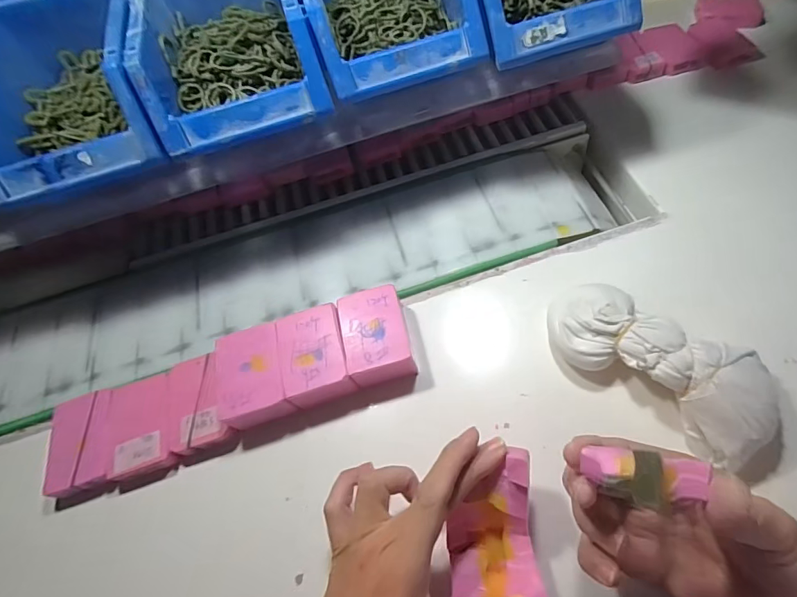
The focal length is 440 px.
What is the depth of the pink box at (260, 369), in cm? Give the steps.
Endpoints: (237, 332), (260, 424)
True size ~ 7.4 cm
Size in pixels = sqrt((260 - 237)**2 + (424 - 332)**2) = 95 px
Distance = focal length * true size / size in pixels = 440 * 7.4 / 95 = 34.3 cm
